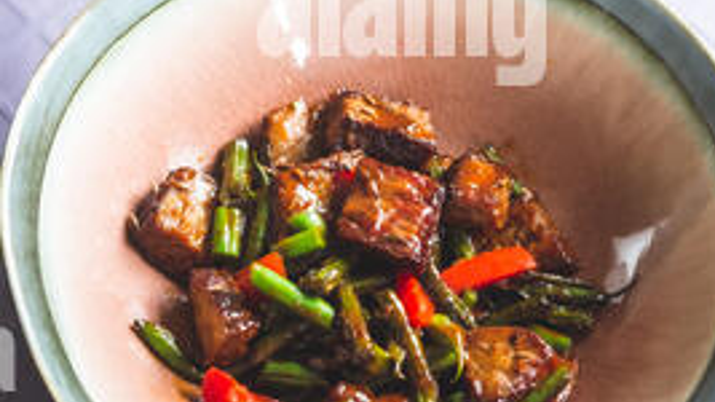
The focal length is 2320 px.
Tell me if the braised meat piece @ (392,213) would slide into a 6 cm opening without touching the sides. Yes or no? Answer: Yes
